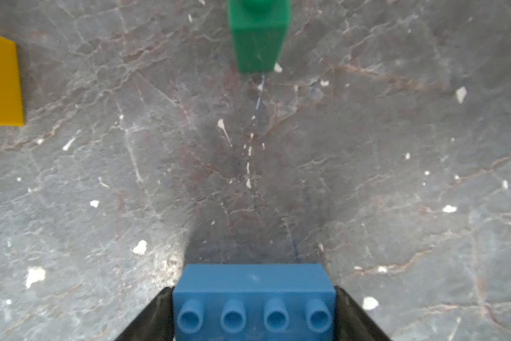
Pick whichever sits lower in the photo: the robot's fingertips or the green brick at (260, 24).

The robot's fingertips are lower in the photo.

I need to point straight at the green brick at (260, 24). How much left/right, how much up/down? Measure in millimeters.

Correction is 0 millimetres to the right and 93 millimetres up.

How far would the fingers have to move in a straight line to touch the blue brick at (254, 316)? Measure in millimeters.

11 millimetres away.

